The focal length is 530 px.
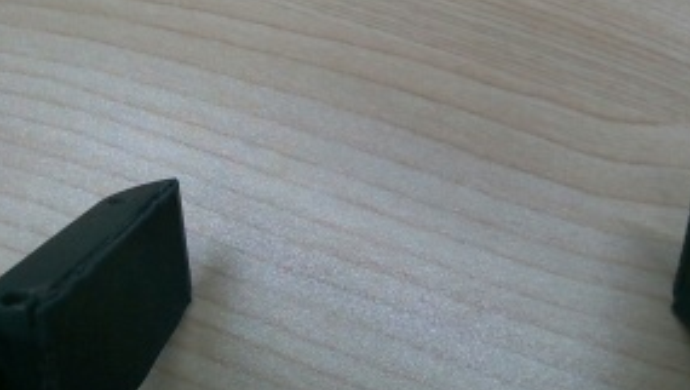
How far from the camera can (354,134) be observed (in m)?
0.113

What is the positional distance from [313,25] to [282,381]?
0.080 m

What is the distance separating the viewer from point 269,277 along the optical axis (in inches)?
4.00

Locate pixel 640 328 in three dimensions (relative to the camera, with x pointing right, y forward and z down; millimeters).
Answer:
(54, 93, 24)

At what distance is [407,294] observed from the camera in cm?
9.8

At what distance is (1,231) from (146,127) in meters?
0.034

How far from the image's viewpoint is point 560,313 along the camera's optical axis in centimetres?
9.5

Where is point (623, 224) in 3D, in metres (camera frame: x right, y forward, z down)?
(0.055, 0.101, 0.006)

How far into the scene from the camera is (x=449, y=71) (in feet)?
0.387

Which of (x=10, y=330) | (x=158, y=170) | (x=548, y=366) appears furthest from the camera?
(x=158, y=170)

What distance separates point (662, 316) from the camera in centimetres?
9.3

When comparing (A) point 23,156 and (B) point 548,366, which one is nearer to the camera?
(B) point 548,366

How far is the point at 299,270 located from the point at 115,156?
4.8 cm

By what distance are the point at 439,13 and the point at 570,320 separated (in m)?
0.076

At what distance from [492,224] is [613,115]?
0.039m

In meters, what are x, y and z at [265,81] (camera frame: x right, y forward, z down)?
(-0.018, 0.120, -0.026)

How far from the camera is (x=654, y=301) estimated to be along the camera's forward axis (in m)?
0.094

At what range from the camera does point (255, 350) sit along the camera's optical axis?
9.6cm

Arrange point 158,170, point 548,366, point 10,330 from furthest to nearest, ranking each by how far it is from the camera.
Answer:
point 158,170
point 548,366
point 10,330

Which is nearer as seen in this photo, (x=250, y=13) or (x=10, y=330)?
(x=10, y=330)

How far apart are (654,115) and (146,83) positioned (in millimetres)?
114

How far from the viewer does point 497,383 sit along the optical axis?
91 mm
